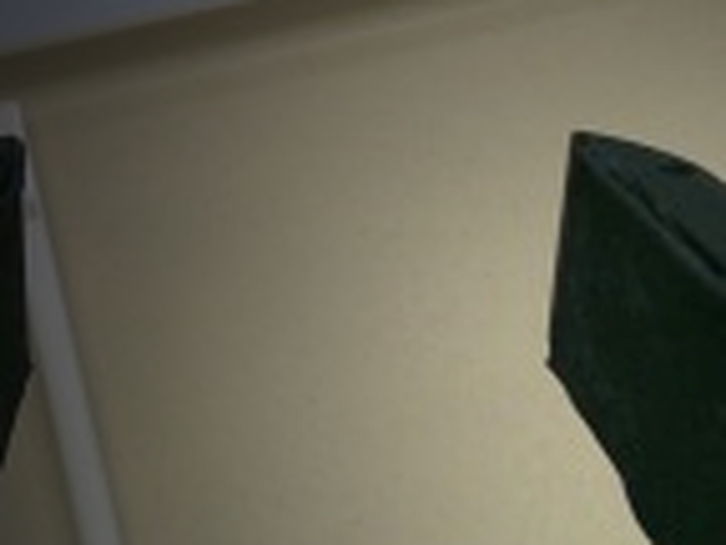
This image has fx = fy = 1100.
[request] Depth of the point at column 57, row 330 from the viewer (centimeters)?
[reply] 19.3cm
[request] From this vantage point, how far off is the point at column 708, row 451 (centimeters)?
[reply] 8.6cm
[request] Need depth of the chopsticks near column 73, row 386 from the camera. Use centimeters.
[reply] 18.8cm
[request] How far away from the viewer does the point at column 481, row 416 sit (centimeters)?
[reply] 20.0cm
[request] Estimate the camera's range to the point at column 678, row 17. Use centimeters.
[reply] 27.6cm
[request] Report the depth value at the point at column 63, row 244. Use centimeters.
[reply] 20.8cm
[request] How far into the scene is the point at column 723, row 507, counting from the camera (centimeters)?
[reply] 8.5cm
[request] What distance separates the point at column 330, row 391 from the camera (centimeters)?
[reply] 19.8cm
